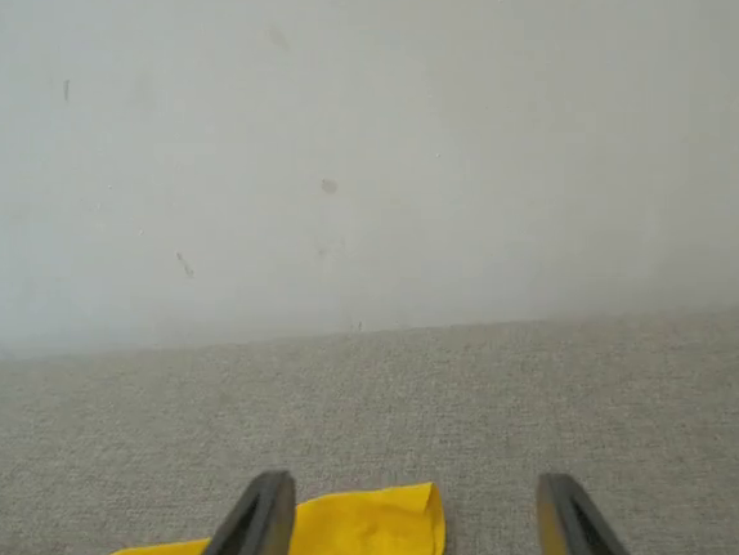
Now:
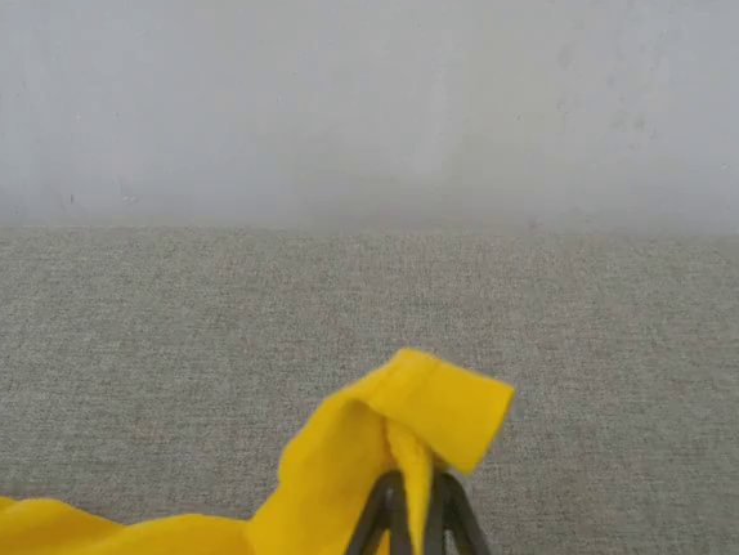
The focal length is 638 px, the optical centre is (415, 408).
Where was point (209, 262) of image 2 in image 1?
[505, 333]
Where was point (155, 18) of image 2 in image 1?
[449, 181]
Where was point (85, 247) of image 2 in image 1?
[413, 331]
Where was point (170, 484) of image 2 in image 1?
[523, 459]
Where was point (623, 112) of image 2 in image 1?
out of view
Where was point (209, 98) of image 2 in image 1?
[479, 234]
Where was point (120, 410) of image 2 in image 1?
[472, 418]
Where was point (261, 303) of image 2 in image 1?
[554, 353]
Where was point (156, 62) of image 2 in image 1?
[445, 212]
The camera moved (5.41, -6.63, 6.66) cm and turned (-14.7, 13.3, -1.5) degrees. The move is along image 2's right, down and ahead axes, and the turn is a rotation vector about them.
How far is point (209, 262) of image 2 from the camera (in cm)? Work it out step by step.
Match in image 1: (505, 333)
Lens distortion: small
With the camera's turn undone = (505, 333) rotated by (14.7, -13.3, 1.5) degrees = (361, 159)
Disparity in x = 361 - 209 = 152 px
Pixels from centre = 361 - 415 = -54 px
Depth = (focal length × move right - pixels from centre × move ahead) / disparity = (638 × 5.41 - (-54) × 6.66) / 152 = (3451.58 - (-359.64)) / 152 = 3811.22 / 152 = 25.1 cm
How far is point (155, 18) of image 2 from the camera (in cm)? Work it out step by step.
Match in image 1: (449, 181)
Lens distortion: small
With the camera's turn undone = (449, 181) rotated by (14.7, -13.3, 1.5) degrees = (302, -34)
Disparity in x = 302 - 155 = 147 px
Pixels from centre = 302 - 415 = -113 px
Depth = (focal length × move right - pixels from centre × move ahead) / disparity = (638 × 5.41 - (-113) × 6.66) / 147 = (3451.58 - (-752.58)) / 147 = 4204.16 / 147 = 28.6 cm
